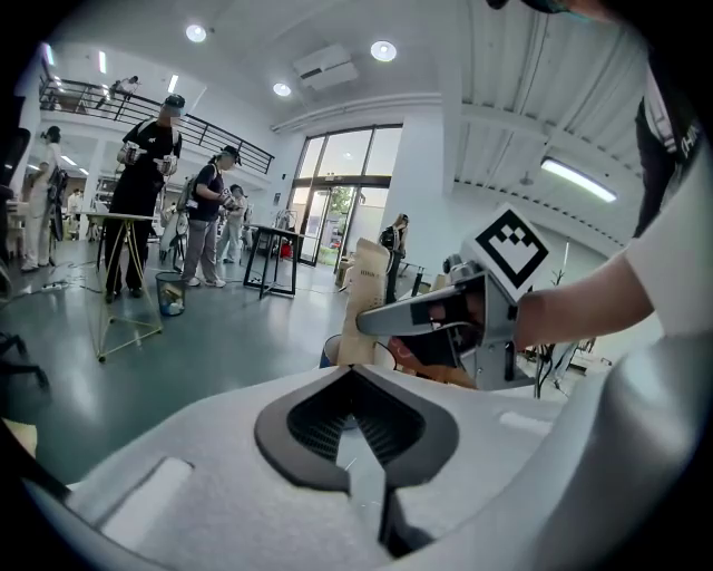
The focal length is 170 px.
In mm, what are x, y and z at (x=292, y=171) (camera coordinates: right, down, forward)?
(-1987, -3621, 4686)

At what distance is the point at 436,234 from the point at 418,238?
356 mm

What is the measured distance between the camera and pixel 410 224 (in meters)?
3.22

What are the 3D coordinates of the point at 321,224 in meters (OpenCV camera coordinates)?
(-0.908, -1.631, 4.512)

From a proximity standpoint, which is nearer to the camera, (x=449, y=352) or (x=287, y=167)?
(x=449, y=352)

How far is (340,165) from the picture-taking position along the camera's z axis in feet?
13.85

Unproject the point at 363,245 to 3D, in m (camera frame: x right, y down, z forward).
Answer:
(0.010, -0.040, 0.177)

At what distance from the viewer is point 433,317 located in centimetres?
12.9

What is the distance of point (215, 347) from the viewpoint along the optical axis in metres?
0.79

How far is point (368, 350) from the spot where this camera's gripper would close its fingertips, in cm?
6.7

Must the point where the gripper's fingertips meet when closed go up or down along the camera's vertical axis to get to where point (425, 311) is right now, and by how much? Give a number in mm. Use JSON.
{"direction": "up", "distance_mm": 30}

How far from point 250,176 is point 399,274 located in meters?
5.46

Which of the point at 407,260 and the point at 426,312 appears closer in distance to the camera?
the point at 426,312

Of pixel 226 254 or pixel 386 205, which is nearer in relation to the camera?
pixel 226 254

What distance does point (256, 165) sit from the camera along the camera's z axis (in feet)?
14.86

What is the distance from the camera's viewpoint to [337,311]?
1941 mm

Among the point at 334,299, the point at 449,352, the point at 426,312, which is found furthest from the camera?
the point at 334,299

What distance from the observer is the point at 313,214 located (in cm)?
465.5

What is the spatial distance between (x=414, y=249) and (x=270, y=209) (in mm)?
4684

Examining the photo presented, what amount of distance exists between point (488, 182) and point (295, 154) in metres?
5.50

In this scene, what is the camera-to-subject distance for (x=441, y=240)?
300.6cm

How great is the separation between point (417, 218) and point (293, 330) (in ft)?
10.12

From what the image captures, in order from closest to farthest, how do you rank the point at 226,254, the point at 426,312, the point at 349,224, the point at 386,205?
the point at 426,312, the point at 226,254, the point at 386,205, the point at 349,224

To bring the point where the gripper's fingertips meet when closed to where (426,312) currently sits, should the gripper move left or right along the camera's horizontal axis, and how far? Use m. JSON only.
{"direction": "right", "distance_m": 0.051}

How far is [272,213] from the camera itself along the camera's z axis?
4.95 metres

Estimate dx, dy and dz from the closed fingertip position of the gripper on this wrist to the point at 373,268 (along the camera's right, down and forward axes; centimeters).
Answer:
(1.3, -6.9, 7.0)

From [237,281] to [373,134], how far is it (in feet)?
16.01
